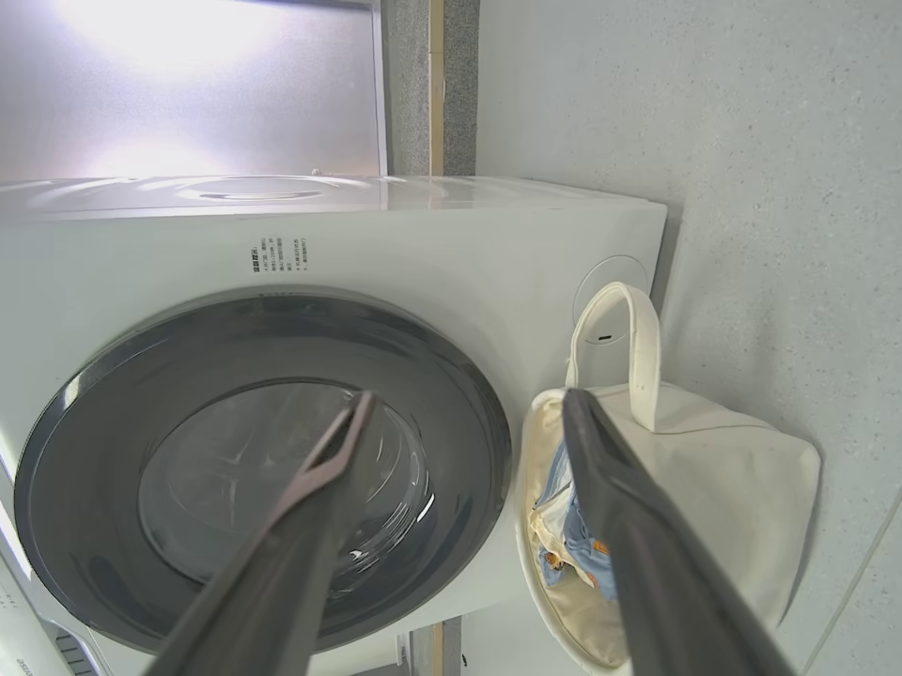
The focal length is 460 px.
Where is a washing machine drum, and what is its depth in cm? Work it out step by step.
Location: (176, 433)
Endpoints: (17, 473), (509, 467)
Span in the image = √((509 − 17)² + (473 − 467)²) = 492 px
True span ≈ 45.9 cm
Distance from the camera = focal length × true span / span in the image = 460 × 45.9 / 492 = 42.9 cm
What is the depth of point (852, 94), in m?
0.370
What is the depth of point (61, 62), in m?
0.927
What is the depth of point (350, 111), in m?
1.171
